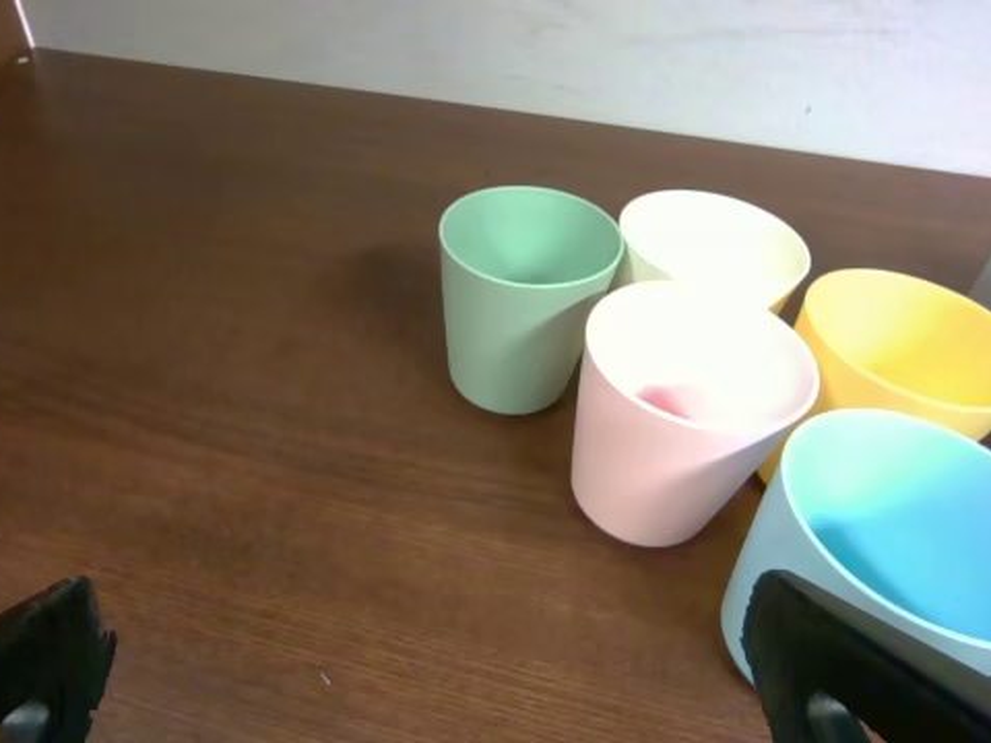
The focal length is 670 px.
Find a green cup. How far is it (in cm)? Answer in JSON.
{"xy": [529, 240], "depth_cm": 31.2}
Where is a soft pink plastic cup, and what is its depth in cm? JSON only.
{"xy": [700, 380], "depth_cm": 27.0}
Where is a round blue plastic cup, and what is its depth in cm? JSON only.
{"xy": [907, 519], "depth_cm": 22.0}
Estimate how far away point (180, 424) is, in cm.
30.5
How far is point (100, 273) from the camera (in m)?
0.384
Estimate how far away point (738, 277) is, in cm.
30.8
